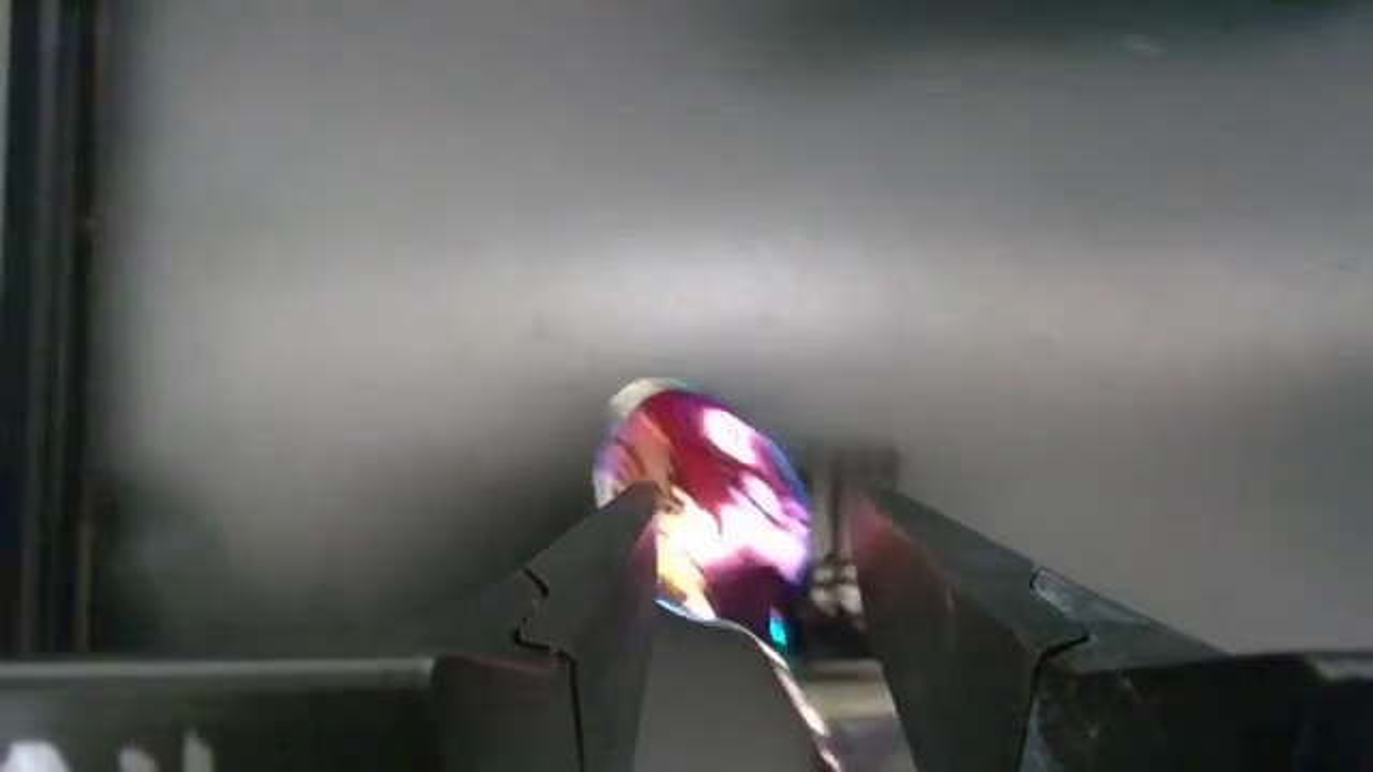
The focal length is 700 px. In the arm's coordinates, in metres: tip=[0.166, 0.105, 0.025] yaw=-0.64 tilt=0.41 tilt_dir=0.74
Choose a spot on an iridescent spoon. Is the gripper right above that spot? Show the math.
Iridescent spoon: pixel (709, 505)
Going straight down, the gripper lands at: (741, 502)
Offset right in the picture: about -0.006 m
Offset up in the picture: about -0.001 m
Picture right, in the arm's axes = (cos(yaw), sin(yaw)) = (cos(-0.64), sin(-0.64)) = (0.802, -0.597)
Picture up, in the arm's axes = (-sin(yaw), cos(yaw)) = (0.597, 0.802)
Move = offset right * picture right + offset up * picture up = -0.006 * (0.802, -0.597) + (-0.001) * (0.597, 0.802) = (-0.005, 0.003) m
New position = tip + move = (0.166, 0.105) + (-0.005, 0.003) = (0.161, 0.108) m
Distance to move = sqrt((-0.005)^2 + 0.003^2) = 0.006 m
Lined up (within 0.02 m)? 0.006 < 0.02, so yes
